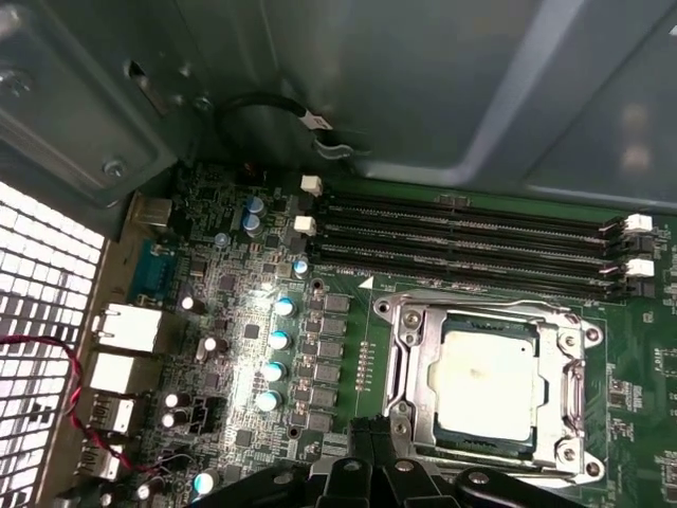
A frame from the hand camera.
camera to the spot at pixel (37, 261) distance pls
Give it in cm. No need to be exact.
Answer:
14 cm
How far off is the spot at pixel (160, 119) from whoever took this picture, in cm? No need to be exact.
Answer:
15 cm
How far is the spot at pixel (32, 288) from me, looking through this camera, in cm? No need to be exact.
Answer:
13 cm
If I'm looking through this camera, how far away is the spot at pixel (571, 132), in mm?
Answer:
154 mm
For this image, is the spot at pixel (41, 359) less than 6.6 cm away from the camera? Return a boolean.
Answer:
false
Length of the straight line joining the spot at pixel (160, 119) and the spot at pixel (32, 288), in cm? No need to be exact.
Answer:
7 cm
